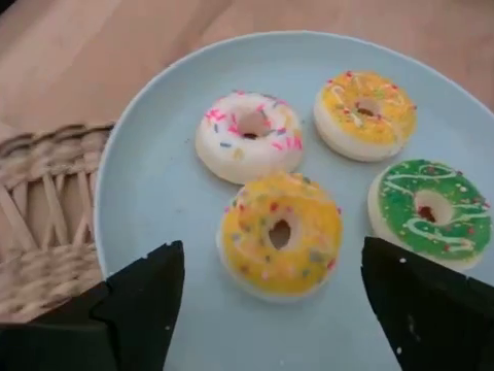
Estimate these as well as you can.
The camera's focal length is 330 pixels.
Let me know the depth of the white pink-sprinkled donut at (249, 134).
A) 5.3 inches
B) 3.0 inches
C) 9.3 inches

A) 5.3 inches

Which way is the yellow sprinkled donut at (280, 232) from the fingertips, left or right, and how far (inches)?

0.2 inches to the right.

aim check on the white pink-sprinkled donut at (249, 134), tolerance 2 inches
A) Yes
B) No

A) Yes

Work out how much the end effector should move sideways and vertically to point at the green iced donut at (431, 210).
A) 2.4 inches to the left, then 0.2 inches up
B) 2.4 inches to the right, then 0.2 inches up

B) 2.4 inches to the right, then 0.2 inches up

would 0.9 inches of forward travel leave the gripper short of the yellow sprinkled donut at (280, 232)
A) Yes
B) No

B) No

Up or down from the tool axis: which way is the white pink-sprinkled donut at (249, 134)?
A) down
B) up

B) up

